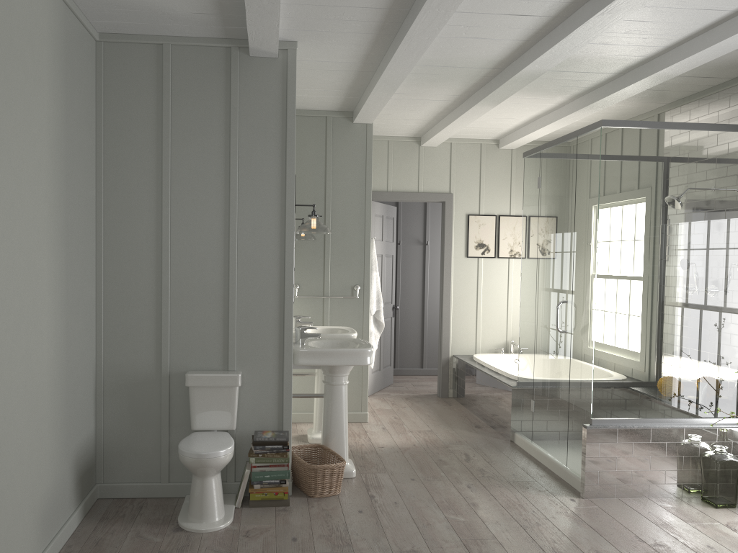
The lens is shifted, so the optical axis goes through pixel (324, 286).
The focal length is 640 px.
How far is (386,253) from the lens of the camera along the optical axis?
723 cm

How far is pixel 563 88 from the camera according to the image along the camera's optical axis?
476 cm

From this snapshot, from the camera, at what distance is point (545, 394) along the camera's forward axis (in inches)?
184

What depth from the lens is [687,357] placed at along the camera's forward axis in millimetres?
4043

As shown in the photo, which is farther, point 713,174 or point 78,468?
point 713,174

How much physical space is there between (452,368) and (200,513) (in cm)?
399

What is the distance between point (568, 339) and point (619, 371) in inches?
16.5

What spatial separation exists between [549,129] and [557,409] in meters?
2.68

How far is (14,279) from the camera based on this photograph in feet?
8.54

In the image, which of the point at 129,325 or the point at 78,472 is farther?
the point at 129,325

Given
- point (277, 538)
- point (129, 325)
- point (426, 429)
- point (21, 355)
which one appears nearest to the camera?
point (21, 355)

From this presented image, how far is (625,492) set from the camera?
400cm

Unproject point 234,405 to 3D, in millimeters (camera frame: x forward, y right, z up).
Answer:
(3798, -536, -707)

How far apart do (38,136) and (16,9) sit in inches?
20.7

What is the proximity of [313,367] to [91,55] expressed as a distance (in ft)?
7.74

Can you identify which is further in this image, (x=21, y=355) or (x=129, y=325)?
(x=129, y=325)

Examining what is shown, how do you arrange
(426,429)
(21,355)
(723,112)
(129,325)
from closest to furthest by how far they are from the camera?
(21,355)
(129,325)
(723,112)
(426,429)

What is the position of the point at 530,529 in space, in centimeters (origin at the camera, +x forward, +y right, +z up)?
(351, 114, -134)

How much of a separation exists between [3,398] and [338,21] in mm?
2523

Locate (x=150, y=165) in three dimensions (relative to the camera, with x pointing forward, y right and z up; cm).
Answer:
(380, -103, 72)

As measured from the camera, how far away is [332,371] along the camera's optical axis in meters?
4.28

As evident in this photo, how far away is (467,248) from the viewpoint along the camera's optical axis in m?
6.82

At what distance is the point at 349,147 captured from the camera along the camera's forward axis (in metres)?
5.66
